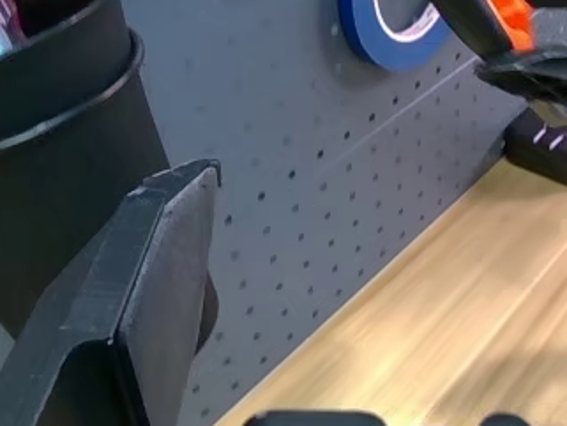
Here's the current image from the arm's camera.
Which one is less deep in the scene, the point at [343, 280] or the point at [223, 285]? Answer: The point at [223, 285]
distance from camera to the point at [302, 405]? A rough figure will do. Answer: ~45 cm
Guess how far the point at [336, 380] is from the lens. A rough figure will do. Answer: ~46 cm
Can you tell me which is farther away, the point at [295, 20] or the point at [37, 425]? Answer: The point at [295, 20]
